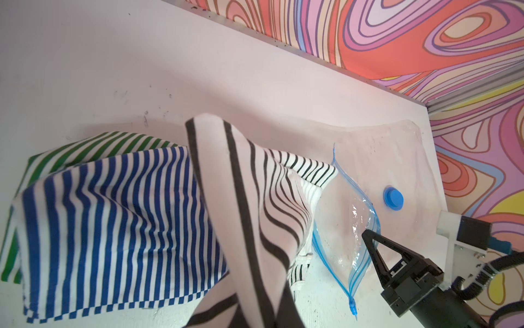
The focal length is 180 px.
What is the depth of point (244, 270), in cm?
6.9
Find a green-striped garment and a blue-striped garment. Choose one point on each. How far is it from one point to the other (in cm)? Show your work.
Green-striped garment: at (110, 144), depth ≈ 20.1 cm
Blue-striped garment: at (119, 245), depth ≈ 17.4 cm
Difference across the image ≈ 9.7 cm
Depth difference = 20.1 - 17.4 = 2.7 cm
Total distance = √(difference across the image² + depth difference²) = √(9.7² + 2.7²) = 10.1 cm
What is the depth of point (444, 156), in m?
0.622
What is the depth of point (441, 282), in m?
0.223
